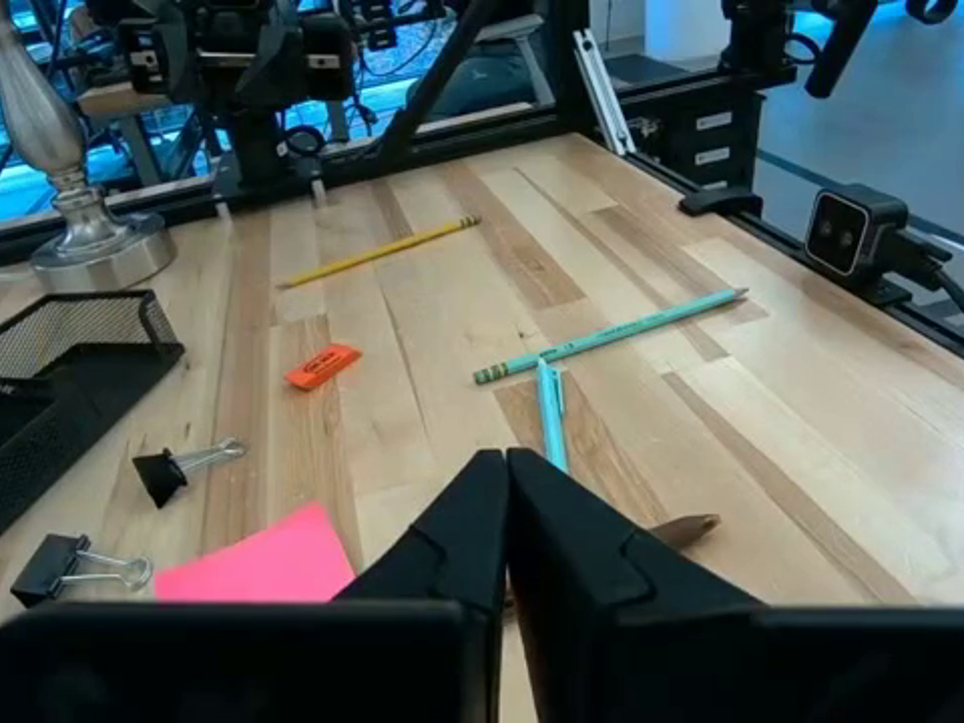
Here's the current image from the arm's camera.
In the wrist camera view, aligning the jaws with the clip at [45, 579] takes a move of 7.7 in left and 5.4 in down.
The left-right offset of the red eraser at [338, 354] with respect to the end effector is 3.3 in left.
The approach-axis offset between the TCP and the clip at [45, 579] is 5.8 in.
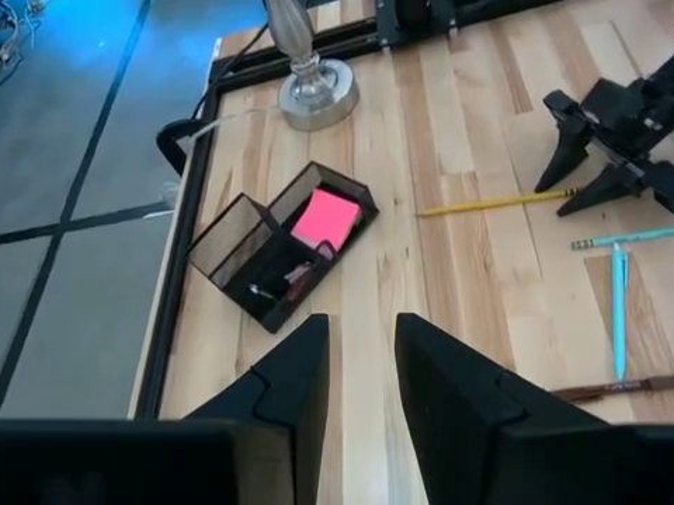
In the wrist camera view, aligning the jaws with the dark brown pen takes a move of 11.3 in right and 7.3 in down.
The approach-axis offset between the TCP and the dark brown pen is 9.4 in.
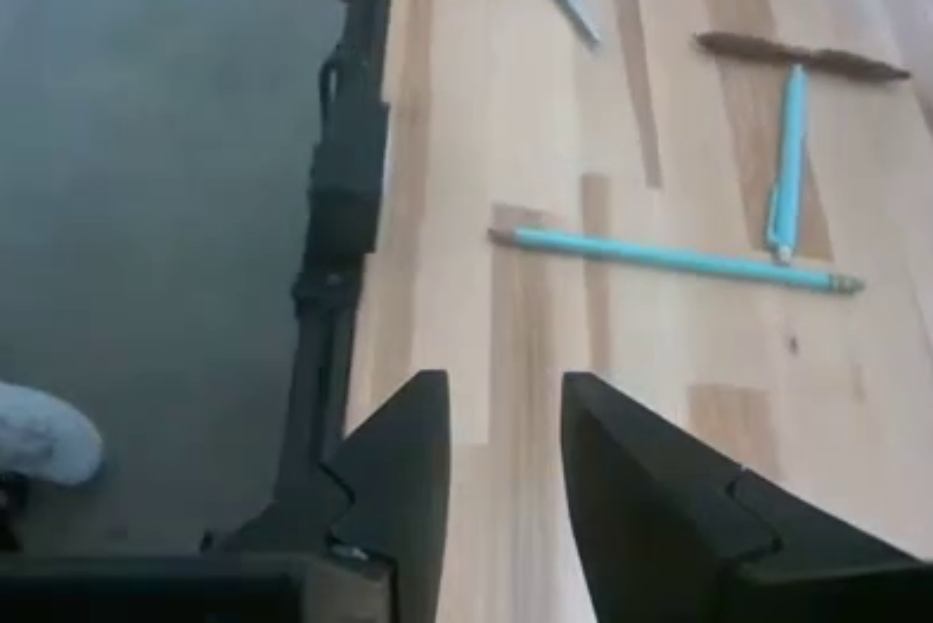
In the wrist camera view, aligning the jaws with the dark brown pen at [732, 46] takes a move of 6.2 in right and 0.8 in up.
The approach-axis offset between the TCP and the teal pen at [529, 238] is 8.9 in.
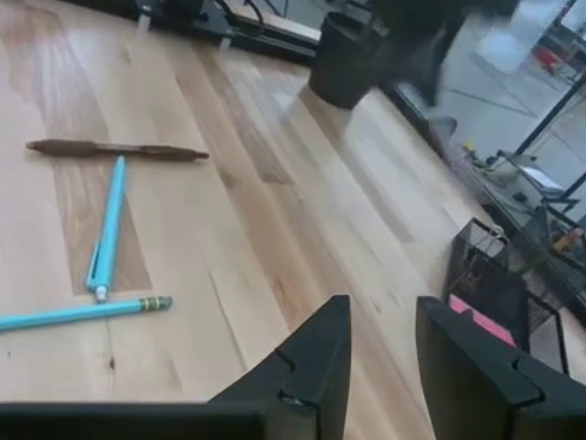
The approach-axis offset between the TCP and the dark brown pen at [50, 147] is 9.4 in.
